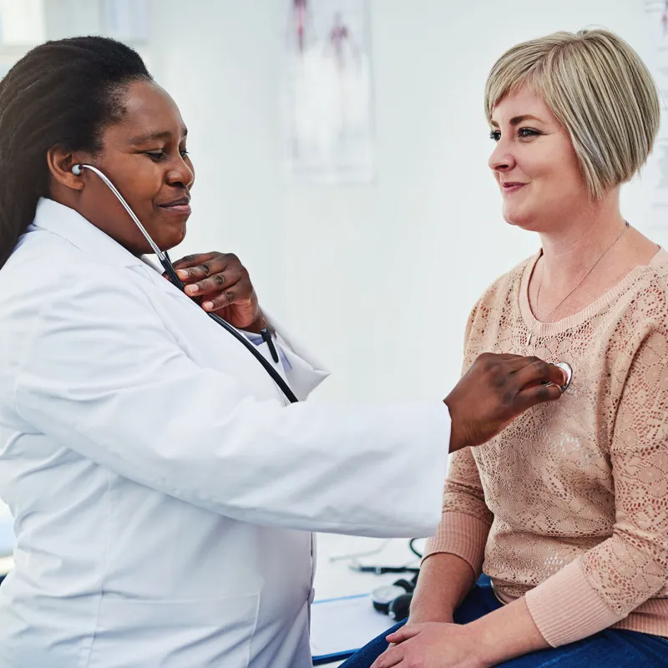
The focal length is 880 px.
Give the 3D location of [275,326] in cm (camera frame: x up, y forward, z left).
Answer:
(1, 163, 11)

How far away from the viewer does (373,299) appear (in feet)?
10.2

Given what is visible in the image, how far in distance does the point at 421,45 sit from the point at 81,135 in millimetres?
1771

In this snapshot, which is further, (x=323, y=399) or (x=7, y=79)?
(x=323, y=399)

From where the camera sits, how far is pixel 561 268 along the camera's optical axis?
1388 millimetres

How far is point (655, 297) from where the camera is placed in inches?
47.8

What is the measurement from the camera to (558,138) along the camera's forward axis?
1.30 metres

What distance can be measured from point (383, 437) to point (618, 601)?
1.30ft

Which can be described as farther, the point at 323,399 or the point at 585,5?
the point at 323,399

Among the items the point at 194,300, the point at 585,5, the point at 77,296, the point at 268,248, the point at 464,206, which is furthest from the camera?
the point at 268,248

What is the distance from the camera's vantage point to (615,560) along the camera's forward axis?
3.89 ft

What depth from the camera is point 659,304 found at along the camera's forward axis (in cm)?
121

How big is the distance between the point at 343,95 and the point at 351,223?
1.46 ft

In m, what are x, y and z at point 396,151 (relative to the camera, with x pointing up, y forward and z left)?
(0.61, 2.94, -0.21)

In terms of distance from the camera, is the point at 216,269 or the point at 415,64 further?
the point at 415,64

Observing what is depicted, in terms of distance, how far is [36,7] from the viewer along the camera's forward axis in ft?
9.97

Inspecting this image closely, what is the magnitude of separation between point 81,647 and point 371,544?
1809 mm

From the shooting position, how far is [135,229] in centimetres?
129

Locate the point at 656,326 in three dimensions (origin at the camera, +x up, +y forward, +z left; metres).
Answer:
(0.01, 1.19, -0.44)

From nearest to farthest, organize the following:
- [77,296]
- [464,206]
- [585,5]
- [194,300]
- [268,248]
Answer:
[77,296]
[194,300]
[585,5]
[464,206]
[268,248]

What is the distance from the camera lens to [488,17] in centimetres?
248

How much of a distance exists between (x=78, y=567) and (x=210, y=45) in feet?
8.06

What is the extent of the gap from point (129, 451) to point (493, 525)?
0.65 meters
